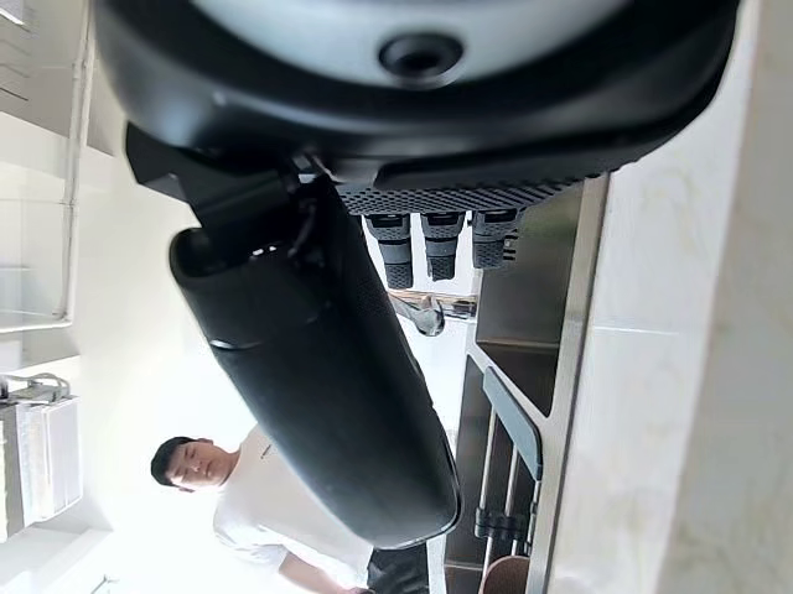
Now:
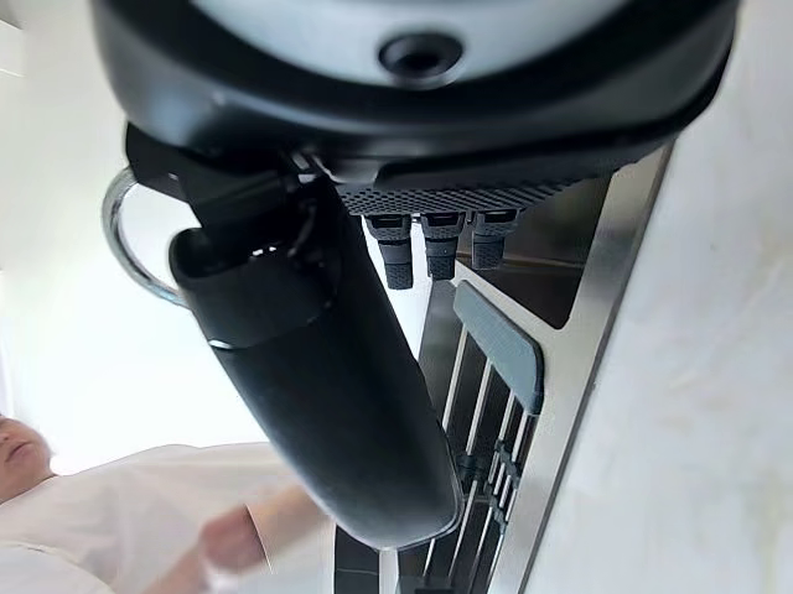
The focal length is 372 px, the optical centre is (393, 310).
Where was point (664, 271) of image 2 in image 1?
[597, 378]
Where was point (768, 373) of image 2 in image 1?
[636, 441]
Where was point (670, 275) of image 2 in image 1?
[599, 381]
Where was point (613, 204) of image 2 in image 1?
[571, 330]
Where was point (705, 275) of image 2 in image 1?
[612, 383]
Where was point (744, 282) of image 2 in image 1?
[625, 390]
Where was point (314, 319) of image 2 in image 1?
on the gripper
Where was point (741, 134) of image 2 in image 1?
[619, 307]
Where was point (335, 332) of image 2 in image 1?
on the gripper
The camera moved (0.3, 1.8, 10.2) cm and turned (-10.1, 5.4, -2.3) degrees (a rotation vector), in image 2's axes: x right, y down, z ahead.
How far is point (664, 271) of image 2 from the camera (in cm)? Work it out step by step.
In image 1: (597, 378)
Lens distortion: small
With the camera's turn undone = (597, 378) rotated by (10.1, -5.4, 2.3) degrees = (549, 317)
Shift in x = 549 - 664 = -115 px
Pixels from centre = 549 - 393 = 156 px
Depth = (focal length * move right - pixels from centre * move ahead) / shift = (372 * 0.3 - 156 * 10.2) / (-115) = (111.6 - 1591.2) / (-115) = -1479.6 / (-115) = 12.9 cm
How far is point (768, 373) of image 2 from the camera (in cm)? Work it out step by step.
In image 1: (636, 441)
Lens distortion: small
With the camera's turn undone = (636, 441) rotated by (10.1, -5.4, 2.3) degrees = (576, 374)
Shift in x = 576 - 768 = -192 px
Pixels from centre = 576 - 393 = 183 px
Depth = (focal length * move right - pixels from centre * move ahead) / shift = (372 * 0.3 - 183 * 10.2) / (-192) = (111.6 - 1866.6) / (-192) = -1755 / (-192) = 9.1 cm
